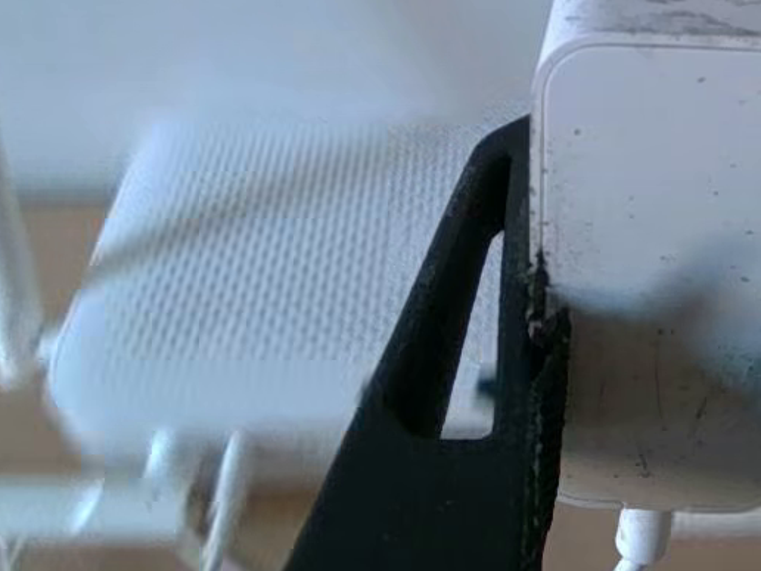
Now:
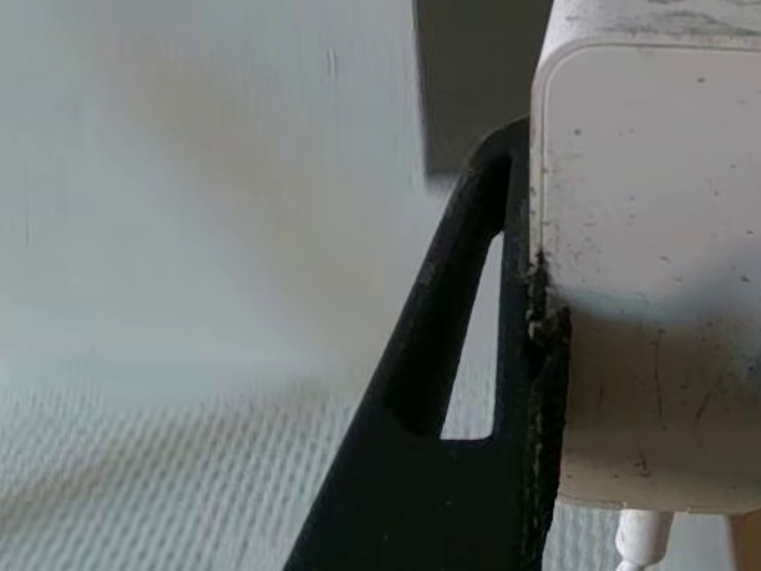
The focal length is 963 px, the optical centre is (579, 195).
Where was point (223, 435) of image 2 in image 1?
[382, 157]
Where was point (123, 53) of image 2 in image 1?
out of view
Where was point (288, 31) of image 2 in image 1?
out of view
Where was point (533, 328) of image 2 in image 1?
on the gripper
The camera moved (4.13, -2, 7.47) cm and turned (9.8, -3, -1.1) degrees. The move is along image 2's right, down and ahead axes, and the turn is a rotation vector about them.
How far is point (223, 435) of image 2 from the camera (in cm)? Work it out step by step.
Match in image 1: (382, 157)
Lens distortion: small
Without the rotation = (382, 157) rotated by (-9.8, 3, 1.1) degrees = (432, 319)
Shift in x = 432 - 223 = 209 px
Pixels from centre = 432 - 579 = -147 px
Depth = (focal length · move right - pixels from centre · move ahead) / shift = (963 · 4.13 - (-147) · 7.47) / 209 = (3977.19 - (-1098.09)) / 209 = 5075.28 / 209 = 24.3 cm
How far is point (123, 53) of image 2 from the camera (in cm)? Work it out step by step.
Match in image 1: out of view, so can't triangulate
Estimated depth ≈ 21.2 cm
